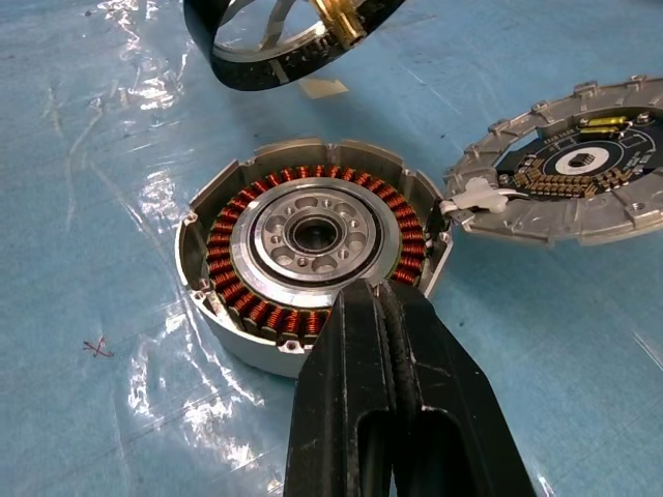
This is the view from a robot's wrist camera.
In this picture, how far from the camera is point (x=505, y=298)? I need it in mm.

About 162 millimetres.

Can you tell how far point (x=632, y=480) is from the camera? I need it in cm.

12.4 centimetres, roughly.

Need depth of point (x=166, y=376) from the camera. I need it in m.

Approximately 0.144 metres.

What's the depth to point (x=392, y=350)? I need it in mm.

Close to 73 millimetres.

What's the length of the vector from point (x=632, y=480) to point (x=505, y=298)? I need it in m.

I get 0.067 metres.

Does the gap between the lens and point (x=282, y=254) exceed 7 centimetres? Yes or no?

Yes

